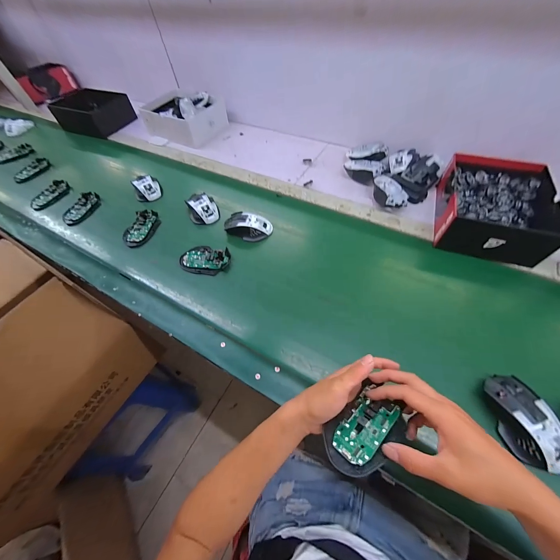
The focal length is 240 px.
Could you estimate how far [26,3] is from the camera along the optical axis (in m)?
0.99

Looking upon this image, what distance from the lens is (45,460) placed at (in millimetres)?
518

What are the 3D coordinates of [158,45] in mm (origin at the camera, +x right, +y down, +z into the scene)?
(-427, -821, 837)

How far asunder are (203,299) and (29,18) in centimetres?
163.6

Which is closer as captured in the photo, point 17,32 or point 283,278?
point 283,278

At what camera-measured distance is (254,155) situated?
30.37 inches

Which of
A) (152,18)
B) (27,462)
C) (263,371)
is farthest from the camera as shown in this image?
(152,18)

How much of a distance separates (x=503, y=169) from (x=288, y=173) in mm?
524

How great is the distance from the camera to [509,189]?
1.773 ft

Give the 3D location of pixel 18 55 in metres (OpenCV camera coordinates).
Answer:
(-1.320, -1.136, 1.205)

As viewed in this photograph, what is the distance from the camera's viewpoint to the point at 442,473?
0.744 feet

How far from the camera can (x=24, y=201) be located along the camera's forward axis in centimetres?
70.7

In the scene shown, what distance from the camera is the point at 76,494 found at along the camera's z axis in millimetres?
700

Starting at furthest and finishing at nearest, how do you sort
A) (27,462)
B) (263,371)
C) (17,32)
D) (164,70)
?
(17,32) > (164,70) > (27,462) > (263,371)

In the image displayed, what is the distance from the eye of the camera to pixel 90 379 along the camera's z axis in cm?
59.6

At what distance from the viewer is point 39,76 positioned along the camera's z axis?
42.35 inches

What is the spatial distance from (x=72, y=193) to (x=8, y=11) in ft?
3.78

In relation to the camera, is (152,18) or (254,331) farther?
(152,18)

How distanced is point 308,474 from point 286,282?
1.325 ft

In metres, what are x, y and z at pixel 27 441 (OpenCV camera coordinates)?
(-0.532, 0.341, 0.503)

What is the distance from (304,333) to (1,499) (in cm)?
70.9

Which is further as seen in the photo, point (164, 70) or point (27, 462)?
point (164, 70)

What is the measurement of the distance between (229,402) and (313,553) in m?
0.74
